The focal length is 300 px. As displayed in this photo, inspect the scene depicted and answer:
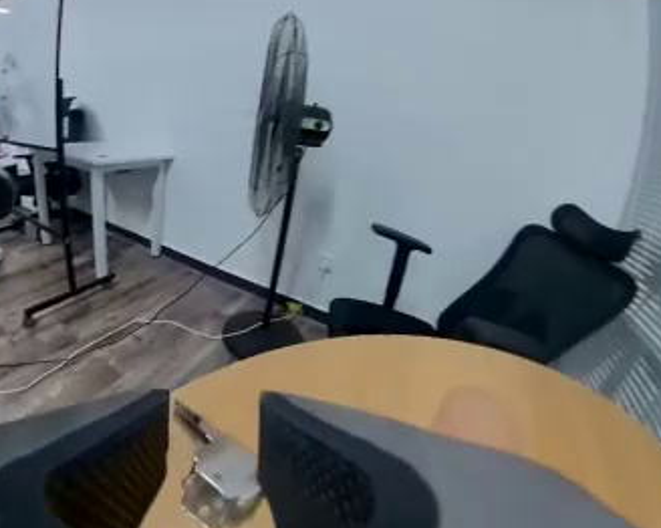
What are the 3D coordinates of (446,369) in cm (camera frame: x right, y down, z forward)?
(18.0, 15.7, 47.5)

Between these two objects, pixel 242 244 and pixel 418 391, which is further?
pixel 242 244

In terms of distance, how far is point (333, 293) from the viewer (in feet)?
5.542

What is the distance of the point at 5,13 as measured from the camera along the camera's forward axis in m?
0.657

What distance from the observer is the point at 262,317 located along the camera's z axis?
1456mm

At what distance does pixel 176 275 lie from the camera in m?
1.752

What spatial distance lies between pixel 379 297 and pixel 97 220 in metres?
1.575

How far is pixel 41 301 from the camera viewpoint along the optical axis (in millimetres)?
1088

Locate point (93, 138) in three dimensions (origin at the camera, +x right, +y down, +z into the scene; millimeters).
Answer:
(-1749, -998, 1722)

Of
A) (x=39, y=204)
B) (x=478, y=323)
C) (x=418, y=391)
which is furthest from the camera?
(x=39, y=204)

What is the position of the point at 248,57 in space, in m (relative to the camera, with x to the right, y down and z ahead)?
(-0.350, -1.076, 1.351)

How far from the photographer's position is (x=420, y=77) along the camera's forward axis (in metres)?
1.250

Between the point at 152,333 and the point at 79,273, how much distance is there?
0.747 metres

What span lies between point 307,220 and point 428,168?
62.7 centimetres

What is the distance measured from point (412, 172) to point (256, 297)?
1.095 metres

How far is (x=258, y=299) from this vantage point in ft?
5.940

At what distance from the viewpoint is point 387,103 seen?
51.95 inches

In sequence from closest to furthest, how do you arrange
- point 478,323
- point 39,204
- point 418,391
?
point 418,391, point 478,323, point 39,204

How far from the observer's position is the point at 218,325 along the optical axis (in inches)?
58.14

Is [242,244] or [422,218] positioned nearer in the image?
[422,218]

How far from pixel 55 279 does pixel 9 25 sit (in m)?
1.509

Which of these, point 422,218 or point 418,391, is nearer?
point 418,391

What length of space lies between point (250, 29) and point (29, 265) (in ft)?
6.475
